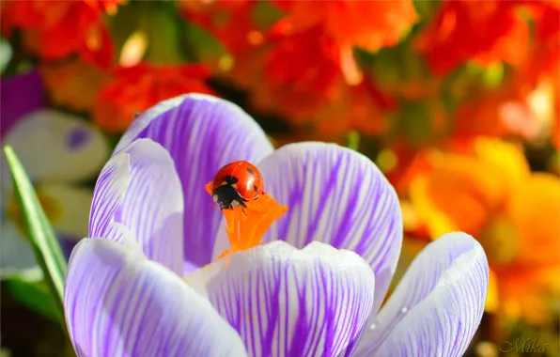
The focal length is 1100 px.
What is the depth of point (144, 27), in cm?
21.3
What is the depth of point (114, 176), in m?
0.14
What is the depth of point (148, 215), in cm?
14.8
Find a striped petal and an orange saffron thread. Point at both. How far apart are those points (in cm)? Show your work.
Striped petal: pixel (334, 206), depth ≈ 15.1 cm
Orange saffron thread: pixel (250, 222), depth ≈ 14.6 cm
Difference across the image ≈ 1.2 cm
Depth difference = 15.1 - 14.6 = 0.5 cm
Total distance = √(difference across the image² + depth difference²) = √(1.2² + 0.5²) = 1.3 cm
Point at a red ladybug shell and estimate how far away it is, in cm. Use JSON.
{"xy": [243, 178], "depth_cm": 13.6}
